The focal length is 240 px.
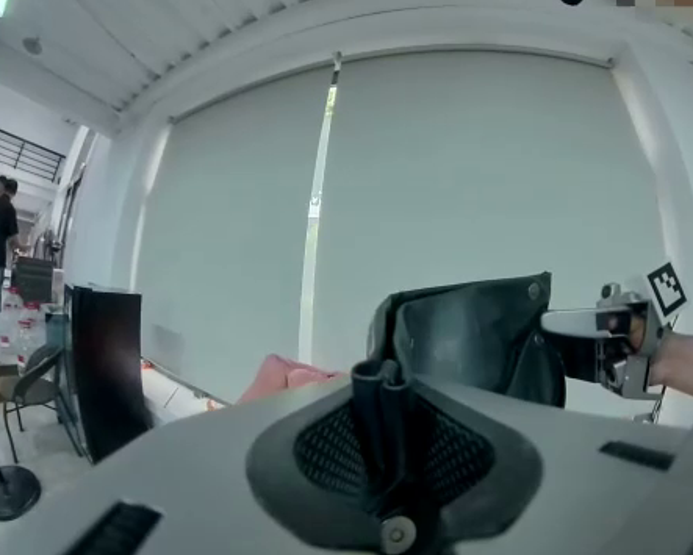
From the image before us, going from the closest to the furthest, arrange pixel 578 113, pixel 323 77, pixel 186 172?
pixel 578 113 < pixel 323 77 < pixel 186 172

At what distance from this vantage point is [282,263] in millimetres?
1197

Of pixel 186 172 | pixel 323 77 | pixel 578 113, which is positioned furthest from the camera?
pixel 186 172

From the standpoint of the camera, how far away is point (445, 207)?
943mm

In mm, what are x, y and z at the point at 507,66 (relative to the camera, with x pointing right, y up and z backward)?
(867, 1194, -837)

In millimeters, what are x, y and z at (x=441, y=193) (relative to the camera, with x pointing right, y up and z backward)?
(419, 377, -950)

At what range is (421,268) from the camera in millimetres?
968

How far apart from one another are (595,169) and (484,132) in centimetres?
59.1

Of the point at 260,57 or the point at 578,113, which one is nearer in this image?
the point at 578,113

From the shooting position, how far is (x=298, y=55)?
119.9cm

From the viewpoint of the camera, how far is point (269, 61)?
4.139ft

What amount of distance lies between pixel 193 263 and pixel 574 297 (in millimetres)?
2102

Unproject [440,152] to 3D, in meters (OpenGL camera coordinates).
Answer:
(0.430, 0.591, -0.960)

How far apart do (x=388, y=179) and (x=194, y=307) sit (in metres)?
1.393

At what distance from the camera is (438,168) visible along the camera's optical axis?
96.0cm

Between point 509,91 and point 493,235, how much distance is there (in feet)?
2.733

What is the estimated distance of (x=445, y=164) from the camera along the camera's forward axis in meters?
0.950

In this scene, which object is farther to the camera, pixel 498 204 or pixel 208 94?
pixel 208 94

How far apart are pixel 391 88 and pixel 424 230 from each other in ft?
2.843

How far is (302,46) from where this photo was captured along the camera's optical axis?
3.749ft

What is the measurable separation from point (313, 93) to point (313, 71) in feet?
0.757

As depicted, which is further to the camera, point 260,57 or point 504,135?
point 260,57

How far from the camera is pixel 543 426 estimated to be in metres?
0.051
